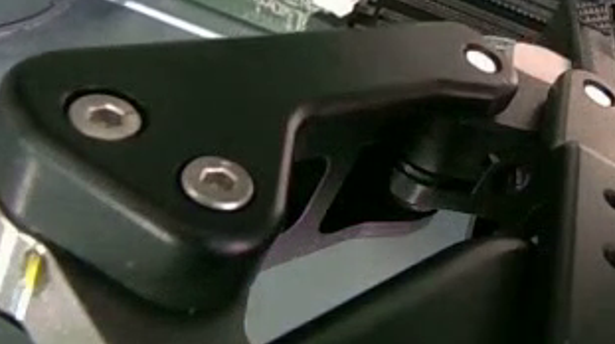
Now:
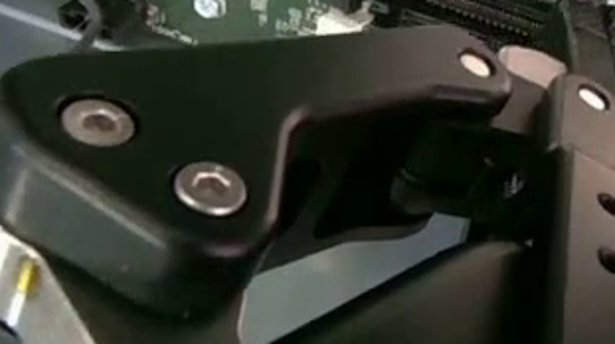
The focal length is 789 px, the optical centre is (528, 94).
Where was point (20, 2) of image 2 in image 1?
out of view
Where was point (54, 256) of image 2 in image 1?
on the gripper
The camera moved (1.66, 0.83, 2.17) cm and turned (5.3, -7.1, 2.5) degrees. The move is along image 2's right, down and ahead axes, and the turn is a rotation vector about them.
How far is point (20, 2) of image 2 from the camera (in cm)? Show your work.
Same point in image 1: out of view, so can't triangulate
Estimated depth ≈ 19.8 cm
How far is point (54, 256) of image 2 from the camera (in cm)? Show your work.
Same point in image 1: it moves with the camera, so can't triangulate
Estimated depth ≈ 6.8 cm
